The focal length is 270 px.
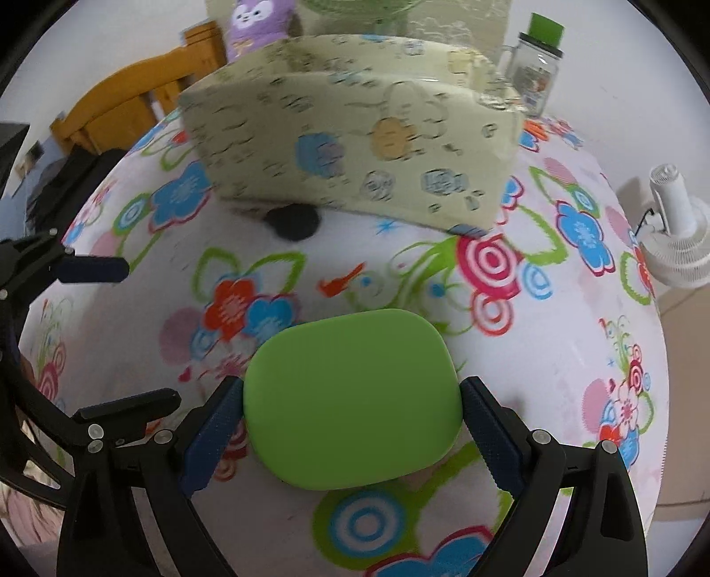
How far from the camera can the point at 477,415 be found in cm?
9.0

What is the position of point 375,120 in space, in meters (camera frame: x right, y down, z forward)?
(0.011, -0.087, 0.108)

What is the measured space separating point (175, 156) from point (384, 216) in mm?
255

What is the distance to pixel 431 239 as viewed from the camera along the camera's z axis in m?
0.17

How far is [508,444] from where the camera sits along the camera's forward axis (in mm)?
64

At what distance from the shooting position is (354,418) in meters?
0.10

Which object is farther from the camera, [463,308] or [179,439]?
[463,308]

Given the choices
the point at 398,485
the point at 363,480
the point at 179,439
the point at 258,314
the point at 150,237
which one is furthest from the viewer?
the point at 150,237

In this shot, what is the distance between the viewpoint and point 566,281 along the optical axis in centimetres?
15.7

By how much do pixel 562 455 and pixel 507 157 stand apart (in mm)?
127

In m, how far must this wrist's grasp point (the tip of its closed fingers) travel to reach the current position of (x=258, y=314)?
0.07

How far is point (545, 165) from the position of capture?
0.728 feet

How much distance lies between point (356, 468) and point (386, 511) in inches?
1.69

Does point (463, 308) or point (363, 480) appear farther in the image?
point (463, 308)

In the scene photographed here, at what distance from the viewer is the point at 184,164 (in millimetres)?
219

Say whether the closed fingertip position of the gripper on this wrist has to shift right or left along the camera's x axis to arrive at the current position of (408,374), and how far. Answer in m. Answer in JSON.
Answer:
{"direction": "right", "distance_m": 0.021}

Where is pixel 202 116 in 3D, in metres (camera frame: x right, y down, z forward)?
(-0.090, -0.112, 0.116)

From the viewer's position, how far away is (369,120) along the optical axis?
10.8cm

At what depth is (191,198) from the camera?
0.19m

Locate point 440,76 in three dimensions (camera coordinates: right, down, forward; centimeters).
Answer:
(7.9, -20.3, 17.1)

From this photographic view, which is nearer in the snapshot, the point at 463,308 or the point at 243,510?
the point at 243,510

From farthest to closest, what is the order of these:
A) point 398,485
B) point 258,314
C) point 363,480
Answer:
point 258,314 → point 398,485 → point 363,480

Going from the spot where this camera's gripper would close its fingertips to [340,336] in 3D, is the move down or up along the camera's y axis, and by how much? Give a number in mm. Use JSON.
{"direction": "up", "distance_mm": 23}

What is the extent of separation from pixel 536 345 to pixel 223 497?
0.20m

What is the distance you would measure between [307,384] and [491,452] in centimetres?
7.4

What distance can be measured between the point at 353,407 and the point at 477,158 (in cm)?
12.7

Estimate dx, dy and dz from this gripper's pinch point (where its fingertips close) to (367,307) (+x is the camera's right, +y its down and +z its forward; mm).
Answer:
(7, -34, 20)
